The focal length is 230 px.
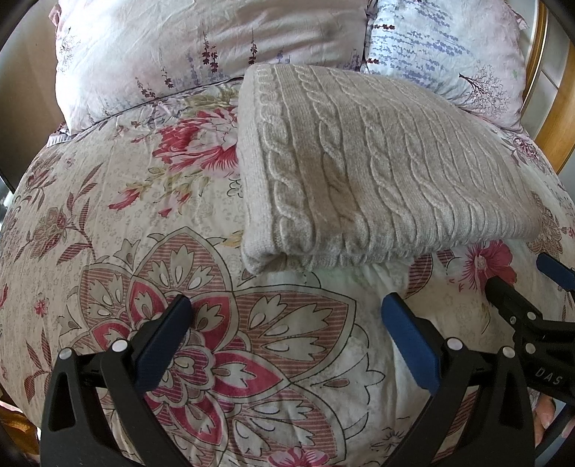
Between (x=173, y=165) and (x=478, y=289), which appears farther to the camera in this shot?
(x=173, y=165)

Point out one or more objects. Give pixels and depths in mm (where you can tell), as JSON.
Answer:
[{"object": "beige cable-knit sweater", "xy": [371, 170]}, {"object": "floral bed cover", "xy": [140, 230], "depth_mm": 136}]

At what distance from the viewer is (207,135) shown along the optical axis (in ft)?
0.64

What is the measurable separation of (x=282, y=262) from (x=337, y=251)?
2.4cm

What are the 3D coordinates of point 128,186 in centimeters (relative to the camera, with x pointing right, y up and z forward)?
(-13.8, 4.1, 16.1)

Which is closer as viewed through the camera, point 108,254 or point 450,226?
point 450,226

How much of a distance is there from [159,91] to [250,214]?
29.0cm

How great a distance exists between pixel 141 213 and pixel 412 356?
185mm

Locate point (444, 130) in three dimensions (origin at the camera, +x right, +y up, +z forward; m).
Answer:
(0.116, 0.076, 0.128)

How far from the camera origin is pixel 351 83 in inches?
5.73

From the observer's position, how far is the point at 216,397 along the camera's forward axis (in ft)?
0.28

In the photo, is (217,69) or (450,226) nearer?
(450,226)

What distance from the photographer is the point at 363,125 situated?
0.383ft

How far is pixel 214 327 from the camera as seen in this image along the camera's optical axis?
0.340 feet

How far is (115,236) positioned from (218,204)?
8.5cm

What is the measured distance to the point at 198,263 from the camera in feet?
0.41

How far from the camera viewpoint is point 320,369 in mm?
92

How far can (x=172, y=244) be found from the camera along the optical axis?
0.13 metres
